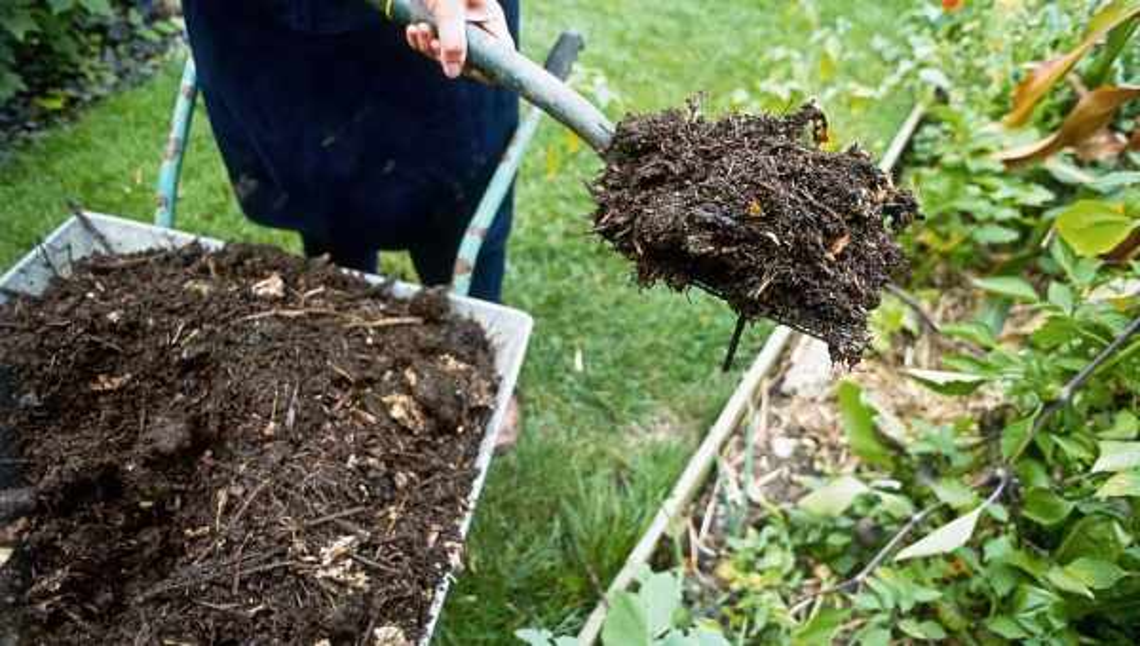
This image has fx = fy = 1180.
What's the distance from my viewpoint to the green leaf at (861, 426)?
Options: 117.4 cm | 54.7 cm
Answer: 117.4 cm
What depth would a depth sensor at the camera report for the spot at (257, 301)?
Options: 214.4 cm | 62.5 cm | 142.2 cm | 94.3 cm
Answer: 94.3 cm
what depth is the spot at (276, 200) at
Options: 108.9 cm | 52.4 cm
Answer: 108.9 cm
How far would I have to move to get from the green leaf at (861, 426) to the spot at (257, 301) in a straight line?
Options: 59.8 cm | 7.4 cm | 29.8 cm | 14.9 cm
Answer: 59.8 cm
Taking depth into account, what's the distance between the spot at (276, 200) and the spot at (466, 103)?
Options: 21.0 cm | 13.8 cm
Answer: 21.0 cm
